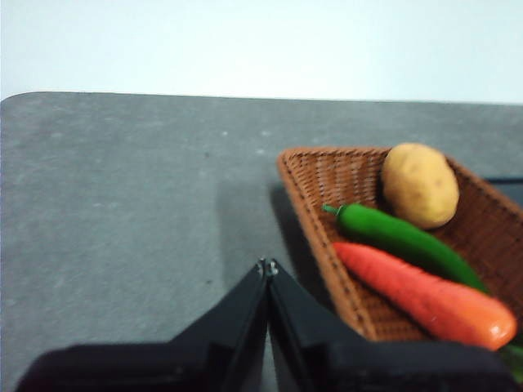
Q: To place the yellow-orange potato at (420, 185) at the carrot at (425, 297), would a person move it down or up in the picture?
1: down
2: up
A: 1
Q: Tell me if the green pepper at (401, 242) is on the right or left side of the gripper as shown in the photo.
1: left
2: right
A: 2
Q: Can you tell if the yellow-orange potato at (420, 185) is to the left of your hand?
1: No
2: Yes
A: 1
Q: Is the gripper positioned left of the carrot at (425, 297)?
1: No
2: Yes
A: 2
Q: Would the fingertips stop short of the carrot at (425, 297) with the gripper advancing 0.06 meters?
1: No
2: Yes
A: 2
